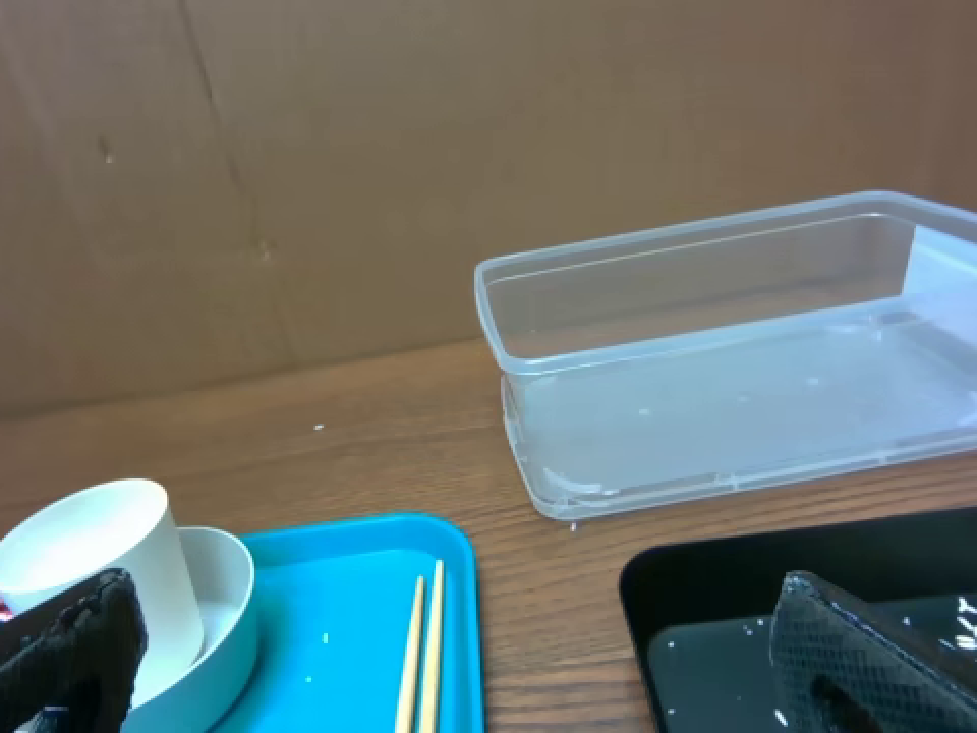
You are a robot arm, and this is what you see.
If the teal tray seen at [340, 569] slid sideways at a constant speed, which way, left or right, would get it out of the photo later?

Right.

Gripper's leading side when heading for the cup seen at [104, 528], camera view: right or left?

Left.

